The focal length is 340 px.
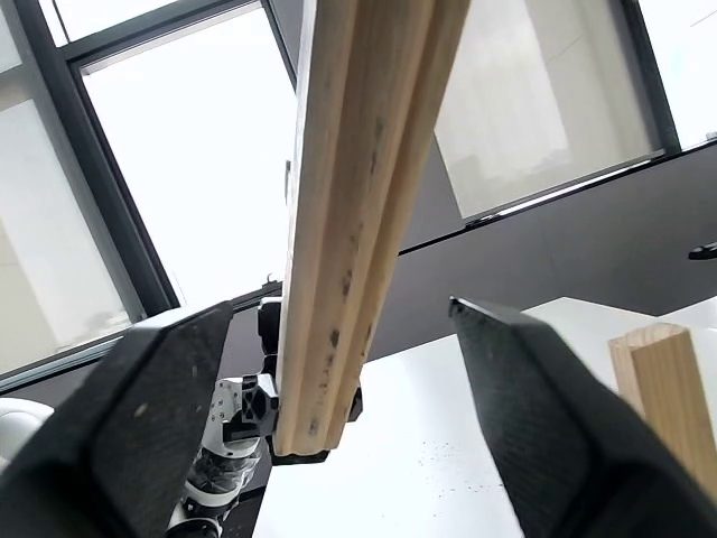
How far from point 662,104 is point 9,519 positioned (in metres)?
2.21

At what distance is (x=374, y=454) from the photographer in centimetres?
54.5

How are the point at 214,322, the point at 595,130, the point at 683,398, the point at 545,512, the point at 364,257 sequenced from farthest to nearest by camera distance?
the point at 595,130
the point at 683,398
the point at 364,257
the point at 214,322
the point at 545,512

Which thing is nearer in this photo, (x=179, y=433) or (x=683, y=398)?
(x=179, y=433)

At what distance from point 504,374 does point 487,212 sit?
5.392ft

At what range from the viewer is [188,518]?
0.32 meters

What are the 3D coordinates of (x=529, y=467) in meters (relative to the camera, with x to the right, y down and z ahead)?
(0.036, 0.036, 0.068)

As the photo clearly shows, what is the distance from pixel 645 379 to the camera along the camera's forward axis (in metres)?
0.18

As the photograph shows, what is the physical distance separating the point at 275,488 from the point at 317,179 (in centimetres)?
58.6

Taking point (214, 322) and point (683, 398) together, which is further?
point (683, 398)

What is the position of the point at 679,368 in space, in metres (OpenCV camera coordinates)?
(0.172, 0.042, 0.177)

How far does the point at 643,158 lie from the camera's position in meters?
1.51

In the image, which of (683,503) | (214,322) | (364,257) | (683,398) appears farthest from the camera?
(683,398)

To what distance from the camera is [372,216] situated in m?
0.10

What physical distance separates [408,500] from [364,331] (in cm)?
40.2

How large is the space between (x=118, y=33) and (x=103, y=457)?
6.654 ft

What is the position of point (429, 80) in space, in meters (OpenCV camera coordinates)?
(0.021, -0.055, 0.090)

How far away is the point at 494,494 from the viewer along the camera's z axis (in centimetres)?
39.6

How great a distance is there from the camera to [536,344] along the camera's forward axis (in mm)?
67

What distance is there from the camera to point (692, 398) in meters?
0.18

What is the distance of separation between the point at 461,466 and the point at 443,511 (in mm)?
73

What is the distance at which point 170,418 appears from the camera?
70mm

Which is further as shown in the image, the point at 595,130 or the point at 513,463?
the point at 595,130
